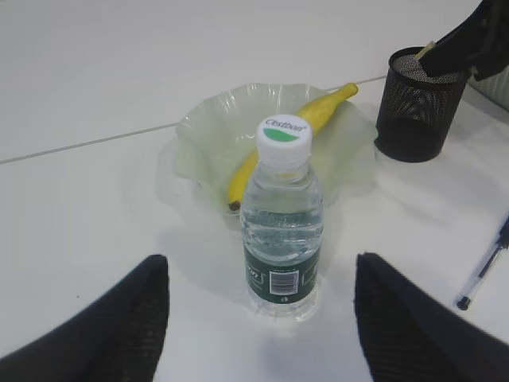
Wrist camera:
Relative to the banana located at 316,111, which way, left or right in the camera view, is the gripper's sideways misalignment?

Left

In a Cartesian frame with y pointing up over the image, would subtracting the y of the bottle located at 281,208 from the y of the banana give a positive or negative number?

Positive

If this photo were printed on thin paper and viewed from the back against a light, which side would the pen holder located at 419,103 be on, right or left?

Left

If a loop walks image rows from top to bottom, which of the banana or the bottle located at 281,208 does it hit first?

The banana

